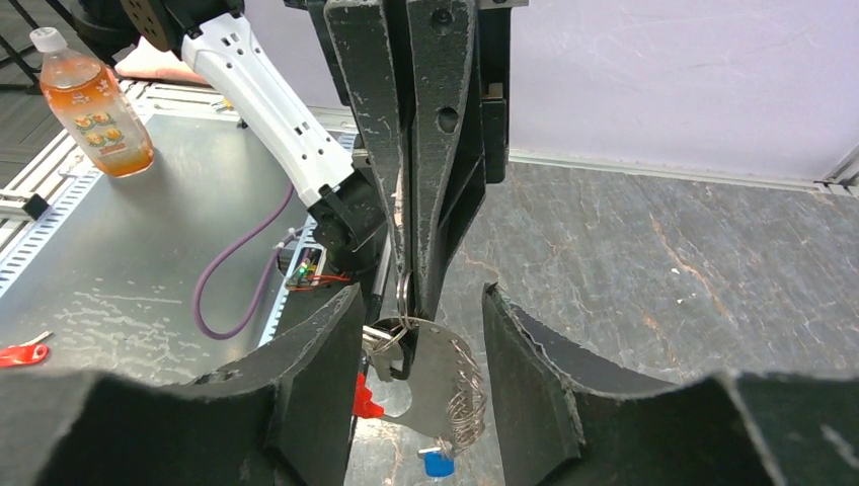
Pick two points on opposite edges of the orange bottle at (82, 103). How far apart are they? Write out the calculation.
Real size ≈ 8.4 cm
Opposite edges: (58, 118), (117, 83)
Size in pixels = √((117 − 58)² + (118 − 83)²) = 69 px
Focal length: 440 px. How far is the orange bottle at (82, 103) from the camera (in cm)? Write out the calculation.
Depth = focal length × real size / size in pixels = 440 × 8.4 / 69 = 53.6 cm
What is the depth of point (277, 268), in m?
0.571
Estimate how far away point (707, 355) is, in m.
0.513
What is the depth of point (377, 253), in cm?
57.4
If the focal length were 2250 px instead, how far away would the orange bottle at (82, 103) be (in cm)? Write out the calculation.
Depth = focal length × real size / size in pixels = 2250 × 8.4 / 69 = 273.9 cm
